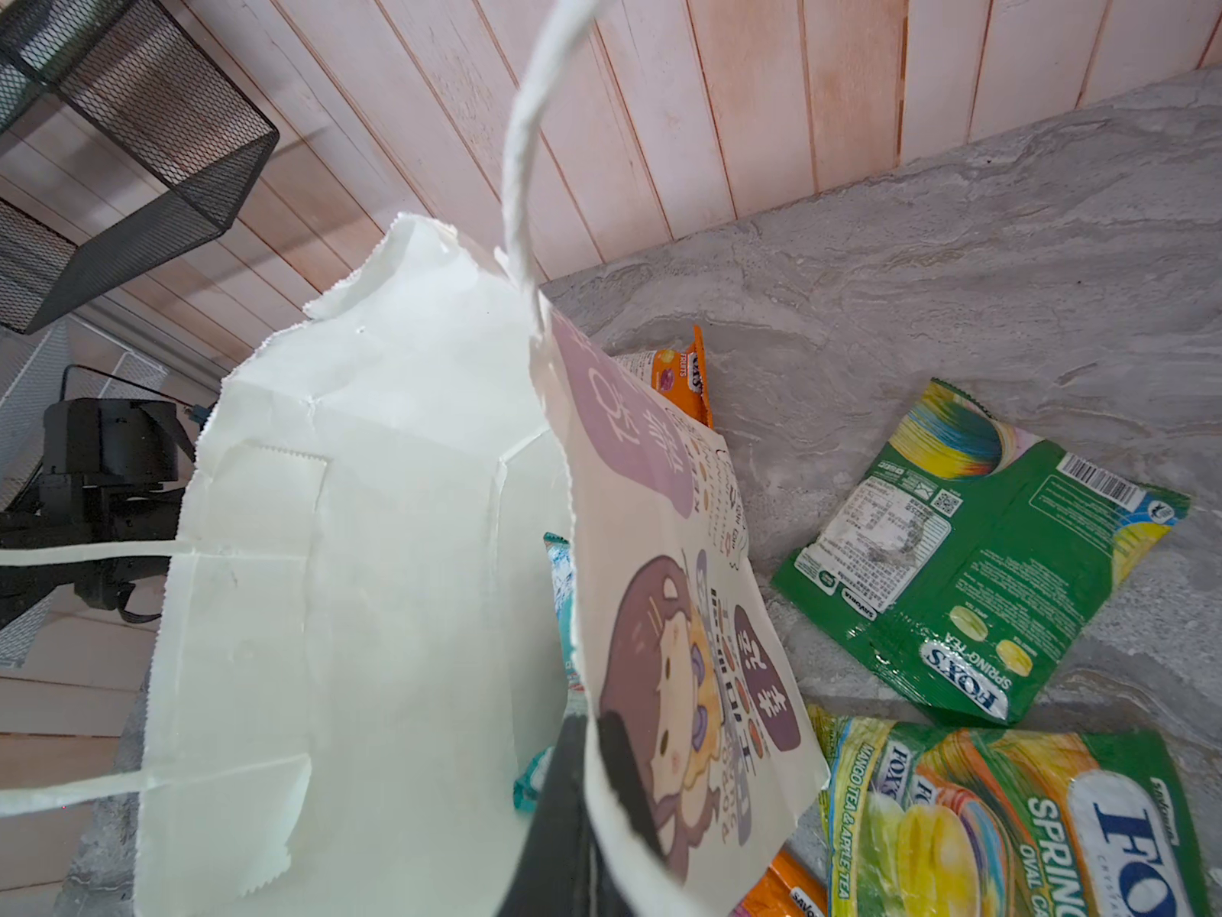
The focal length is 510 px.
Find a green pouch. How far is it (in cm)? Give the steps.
Location: (984, 539)
Opposite edges: (875, 673), (1059, 446)
Size in pixels = √((1059 − 875)² + (673 − 446)²) = 292 px
True size ≈ 16.0 cm
Depth = focal length × true size ÷ size in pixels = 510 × 16.0 ÷ 292 = 27.9 cm
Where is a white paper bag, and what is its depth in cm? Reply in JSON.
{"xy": [428, 428], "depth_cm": 28.2}
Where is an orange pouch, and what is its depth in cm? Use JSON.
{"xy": [673, 371], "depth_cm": 41.9}
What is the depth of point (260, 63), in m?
0.432
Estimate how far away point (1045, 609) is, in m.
0.271
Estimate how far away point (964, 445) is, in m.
0.311
